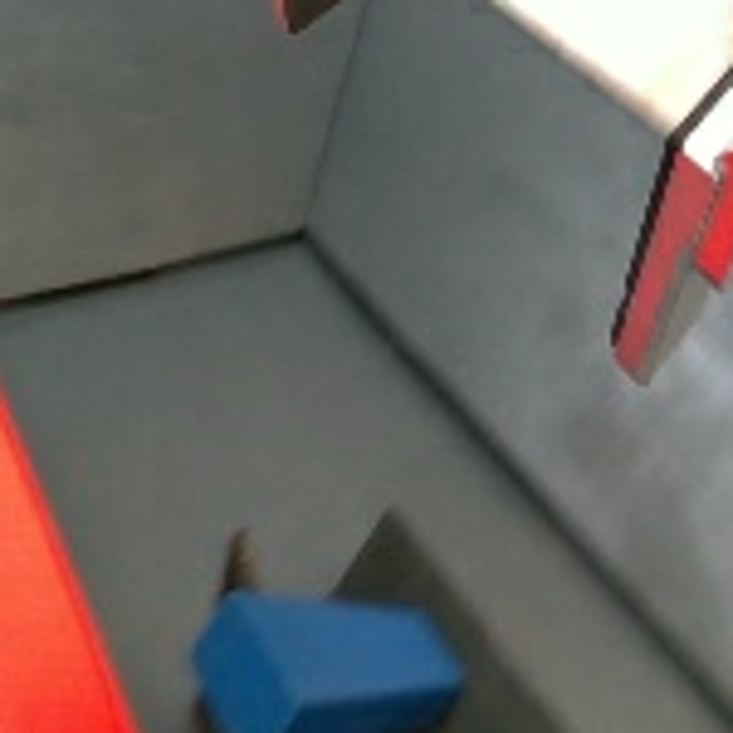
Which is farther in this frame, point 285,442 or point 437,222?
point 437,222

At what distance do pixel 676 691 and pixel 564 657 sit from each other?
2.57 inches

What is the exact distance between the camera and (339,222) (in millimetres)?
559

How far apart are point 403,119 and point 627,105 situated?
163mm

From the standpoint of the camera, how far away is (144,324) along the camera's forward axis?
17.99 inches

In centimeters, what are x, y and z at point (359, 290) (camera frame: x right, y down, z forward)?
(-0.4, -4.1, 53.8)

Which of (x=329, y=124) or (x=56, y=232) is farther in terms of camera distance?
(x=329, y=124)

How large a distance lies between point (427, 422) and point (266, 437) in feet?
0.354

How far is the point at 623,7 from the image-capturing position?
607mm

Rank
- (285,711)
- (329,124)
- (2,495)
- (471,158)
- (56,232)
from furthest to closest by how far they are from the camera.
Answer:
(329,124) > (471,158) > (56,232) > (2,495) > (285,711)

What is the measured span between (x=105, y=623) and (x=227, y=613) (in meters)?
0.137

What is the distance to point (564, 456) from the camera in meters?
0.459

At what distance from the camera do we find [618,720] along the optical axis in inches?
15.02

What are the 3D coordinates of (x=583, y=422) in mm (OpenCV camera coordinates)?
(133, 25, 462)

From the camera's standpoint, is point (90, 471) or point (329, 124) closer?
point (90, 471)

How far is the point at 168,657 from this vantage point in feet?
1.085

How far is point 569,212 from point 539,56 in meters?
0.104

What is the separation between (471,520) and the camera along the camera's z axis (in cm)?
44.0

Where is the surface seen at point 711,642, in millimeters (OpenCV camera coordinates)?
(186, 112, 409)

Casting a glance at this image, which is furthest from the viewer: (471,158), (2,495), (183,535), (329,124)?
(329,124)

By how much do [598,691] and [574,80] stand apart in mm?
315

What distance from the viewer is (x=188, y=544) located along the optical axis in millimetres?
369

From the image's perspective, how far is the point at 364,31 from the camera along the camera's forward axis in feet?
1.987
